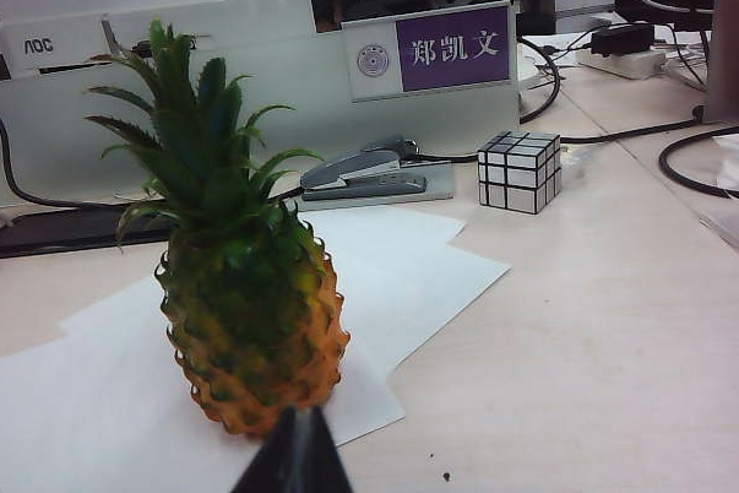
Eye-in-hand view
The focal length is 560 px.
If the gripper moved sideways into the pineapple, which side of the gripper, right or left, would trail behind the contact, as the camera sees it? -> right
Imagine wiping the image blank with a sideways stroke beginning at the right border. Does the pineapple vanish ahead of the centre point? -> no
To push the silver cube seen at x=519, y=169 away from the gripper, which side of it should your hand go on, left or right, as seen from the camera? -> left
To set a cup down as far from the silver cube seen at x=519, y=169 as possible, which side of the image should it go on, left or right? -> left
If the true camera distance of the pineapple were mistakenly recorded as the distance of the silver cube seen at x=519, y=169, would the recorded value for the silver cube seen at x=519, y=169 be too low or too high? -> too low
